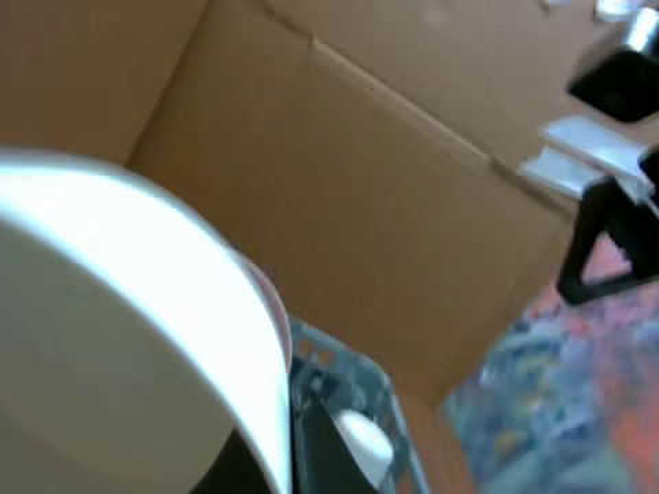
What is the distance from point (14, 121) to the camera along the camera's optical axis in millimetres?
493

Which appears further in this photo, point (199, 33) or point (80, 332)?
point (199, 33)

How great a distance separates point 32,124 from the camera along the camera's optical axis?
1.718ft

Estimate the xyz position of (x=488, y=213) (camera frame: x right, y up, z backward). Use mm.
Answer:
(282, 60, -831)

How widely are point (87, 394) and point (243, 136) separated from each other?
0.753m

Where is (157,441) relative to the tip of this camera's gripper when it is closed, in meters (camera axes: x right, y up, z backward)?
(-0.036, -0.018, -0.020)

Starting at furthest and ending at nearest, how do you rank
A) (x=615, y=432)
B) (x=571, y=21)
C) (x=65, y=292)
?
(x=615, y=432) → (x=571, y=21) → (x=65, y=292)

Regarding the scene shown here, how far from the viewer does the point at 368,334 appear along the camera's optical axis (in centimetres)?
88.9

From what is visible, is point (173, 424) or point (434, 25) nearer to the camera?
point (173, 424)

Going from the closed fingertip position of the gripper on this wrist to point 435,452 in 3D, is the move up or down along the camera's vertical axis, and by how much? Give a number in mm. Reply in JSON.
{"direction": "down", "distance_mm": 297}

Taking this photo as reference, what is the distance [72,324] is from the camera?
0.113 meters

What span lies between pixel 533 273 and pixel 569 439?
1.149ft

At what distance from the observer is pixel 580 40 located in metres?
0.773

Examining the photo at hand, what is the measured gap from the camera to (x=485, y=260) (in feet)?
2.780

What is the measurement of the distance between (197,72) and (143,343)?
2.586 ft

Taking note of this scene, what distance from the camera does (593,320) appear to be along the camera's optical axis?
86.4cm

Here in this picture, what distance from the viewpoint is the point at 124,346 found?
116 millimetres

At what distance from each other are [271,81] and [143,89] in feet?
0.733

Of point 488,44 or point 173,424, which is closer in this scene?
point 173,424

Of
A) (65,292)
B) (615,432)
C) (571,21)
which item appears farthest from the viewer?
(615,432)

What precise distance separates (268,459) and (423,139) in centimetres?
80.0

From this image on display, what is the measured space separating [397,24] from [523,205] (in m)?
0.386

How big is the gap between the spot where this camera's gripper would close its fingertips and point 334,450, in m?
0.031

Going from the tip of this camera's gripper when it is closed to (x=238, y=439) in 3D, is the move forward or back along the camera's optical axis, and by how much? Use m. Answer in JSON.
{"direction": "back", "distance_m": 0.028}

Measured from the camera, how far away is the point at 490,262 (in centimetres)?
84.8

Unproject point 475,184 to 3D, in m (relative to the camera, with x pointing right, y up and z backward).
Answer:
(0.257, 0.111, -0.822)

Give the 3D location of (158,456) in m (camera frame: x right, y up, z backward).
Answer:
(-0.045, -0.055, -0.113)
